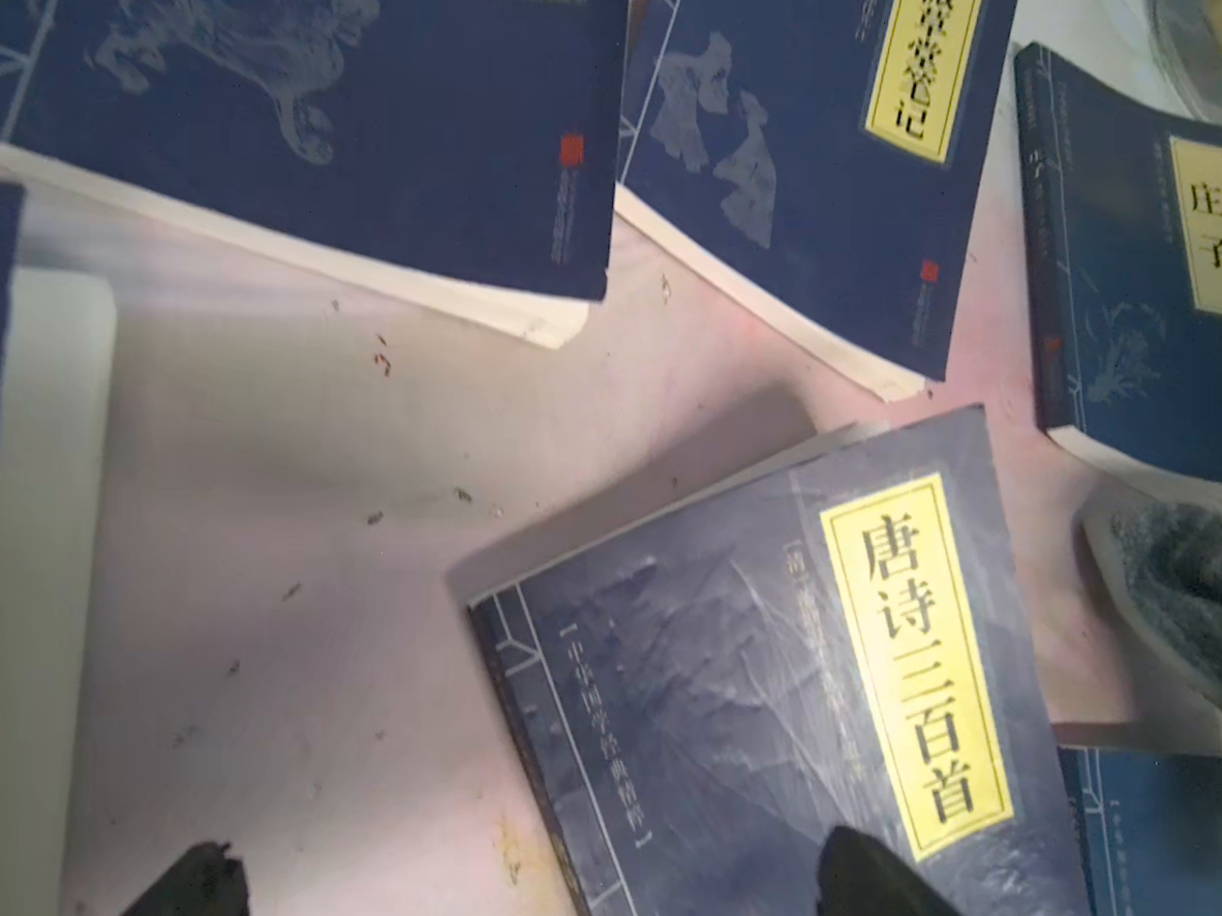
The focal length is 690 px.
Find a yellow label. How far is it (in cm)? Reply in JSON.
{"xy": [900, 584], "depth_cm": 17.8}
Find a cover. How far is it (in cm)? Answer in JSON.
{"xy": [763, 675], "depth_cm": 17.1}
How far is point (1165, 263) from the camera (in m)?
0.314
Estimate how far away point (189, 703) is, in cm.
12.8
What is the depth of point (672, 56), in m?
0.206
